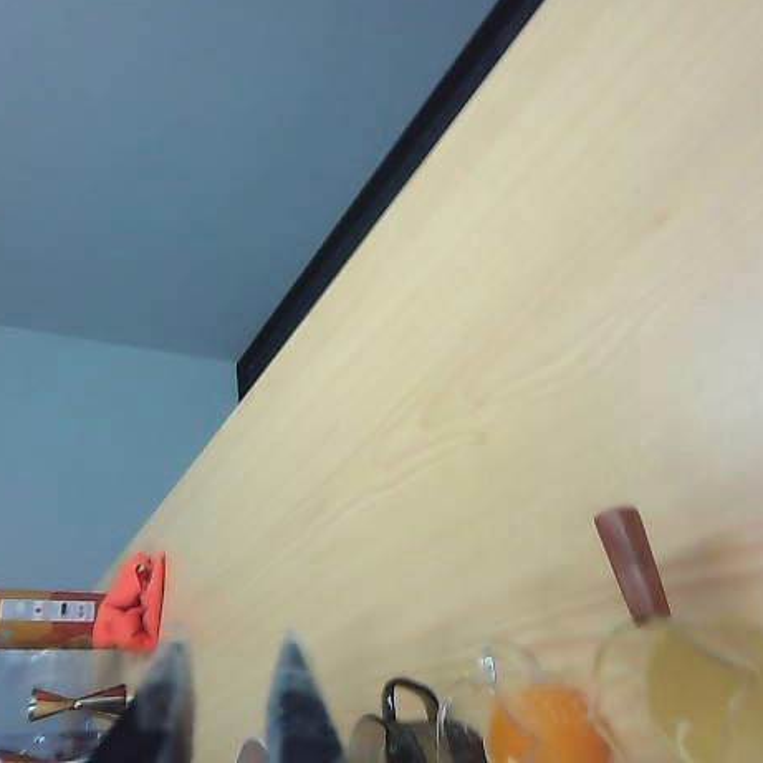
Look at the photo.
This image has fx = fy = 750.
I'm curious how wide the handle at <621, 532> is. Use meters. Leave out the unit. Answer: 0.016
